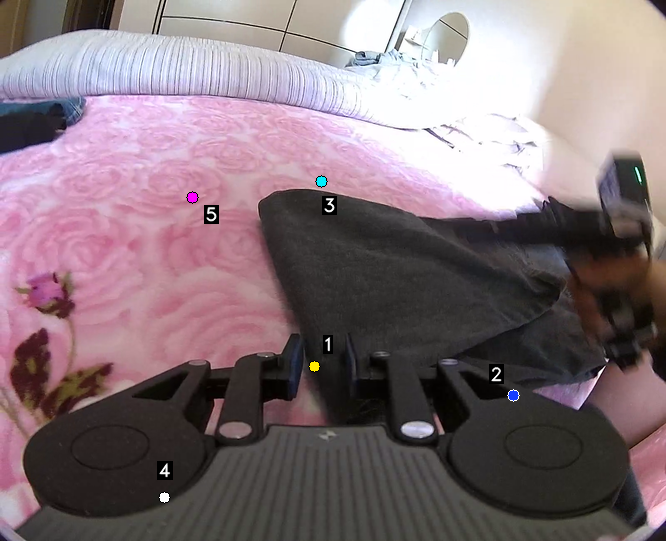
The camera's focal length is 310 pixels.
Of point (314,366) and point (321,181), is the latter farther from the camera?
Yes.
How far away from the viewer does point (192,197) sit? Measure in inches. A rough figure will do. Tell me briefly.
Maybe 11 inches.
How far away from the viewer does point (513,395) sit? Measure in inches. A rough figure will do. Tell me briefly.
Somewhere near 3 inches.
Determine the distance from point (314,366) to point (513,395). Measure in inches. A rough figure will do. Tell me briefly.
About 4 inches.
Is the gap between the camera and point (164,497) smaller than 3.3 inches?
Yes.
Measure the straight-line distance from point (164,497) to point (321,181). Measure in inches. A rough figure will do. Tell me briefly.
Roughly 15 inches in a straight line.
